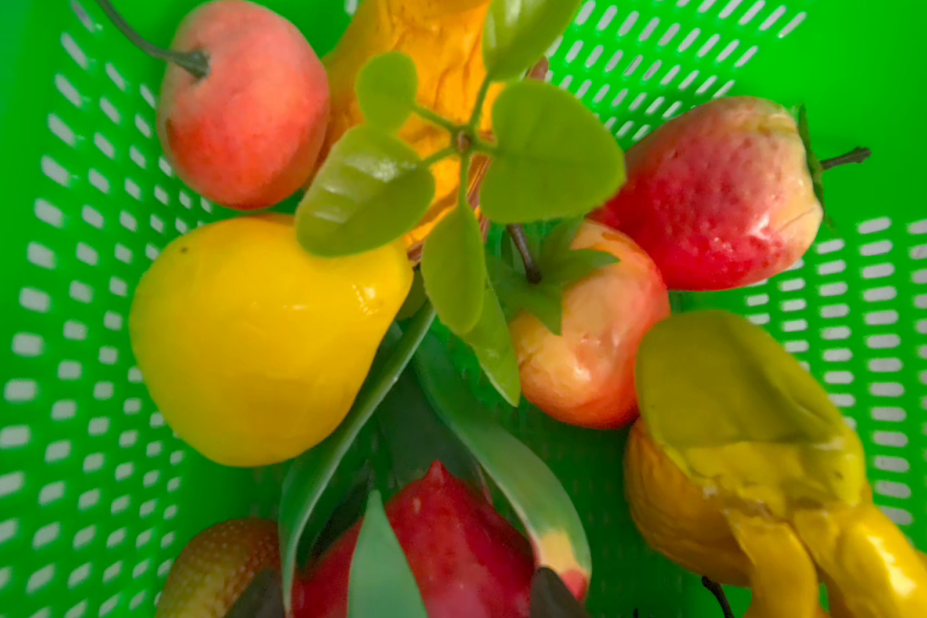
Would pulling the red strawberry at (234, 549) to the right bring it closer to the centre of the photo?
yes
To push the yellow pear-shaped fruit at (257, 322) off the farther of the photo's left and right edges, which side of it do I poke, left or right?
left
